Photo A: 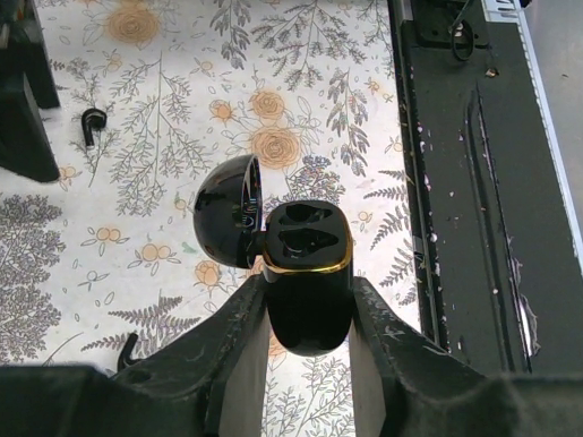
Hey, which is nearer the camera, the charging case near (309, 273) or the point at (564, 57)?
The charging case near (309, 273).
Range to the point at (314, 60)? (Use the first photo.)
43.8 centimetres.
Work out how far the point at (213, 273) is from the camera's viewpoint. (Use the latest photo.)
35.3 centimetres.
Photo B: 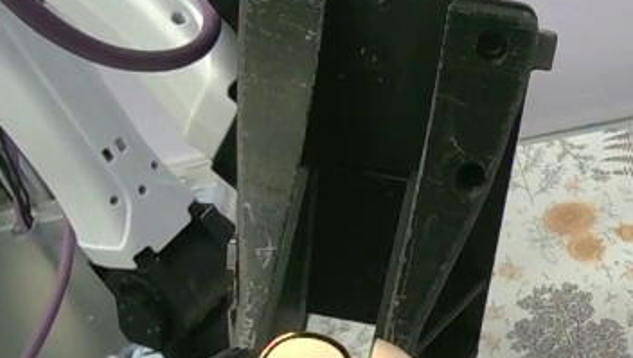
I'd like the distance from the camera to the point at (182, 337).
54.9 centimetres.
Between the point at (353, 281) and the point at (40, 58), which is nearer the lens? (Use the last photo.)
The point at (353, 281).
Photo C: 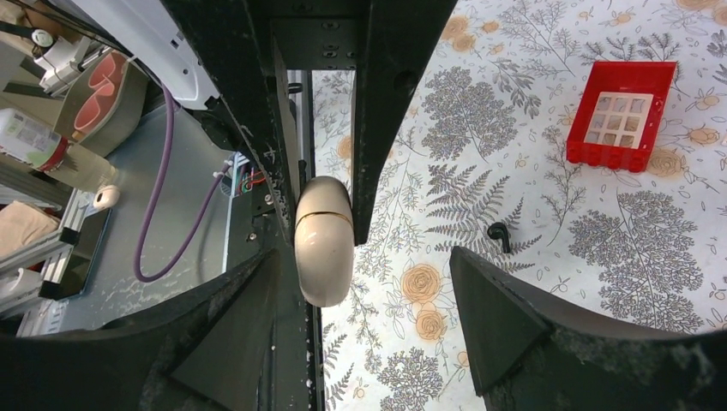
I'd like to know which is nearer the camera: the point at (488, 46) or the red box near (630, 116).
The red box near (630, 116).
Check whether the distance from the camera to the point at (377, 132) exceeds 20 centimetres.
No.
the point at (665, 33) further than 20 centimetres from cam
Yes.
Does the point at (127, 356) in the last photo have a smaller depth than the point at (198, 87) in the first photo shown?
Yes.
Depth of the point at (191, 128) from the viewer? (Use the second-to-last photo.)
36.3 centimetres.
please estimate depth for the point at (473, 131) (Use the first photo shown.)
42.0 centimetres.
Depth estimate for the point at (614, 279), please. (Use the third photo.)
29.7 centimetres.
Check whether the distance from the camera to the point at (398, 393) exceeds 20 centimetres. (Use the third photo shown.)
Yes.
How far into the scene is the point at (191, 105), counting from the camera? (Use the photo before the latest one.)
35.5 centimetres.
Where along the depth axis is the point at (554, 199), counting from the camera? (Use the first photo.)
39.8 centimetres.
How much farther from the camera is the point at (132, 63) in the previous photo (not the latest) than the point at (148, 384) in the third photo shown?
28.3 centimetres.
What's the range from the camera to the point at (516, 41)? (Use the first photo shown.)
46.6 centimetres.
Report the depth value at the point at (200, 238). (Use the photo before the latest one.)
53.4 centimetres.
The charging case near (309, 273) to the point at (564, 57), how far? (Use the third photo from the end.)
47.2 centimetres.
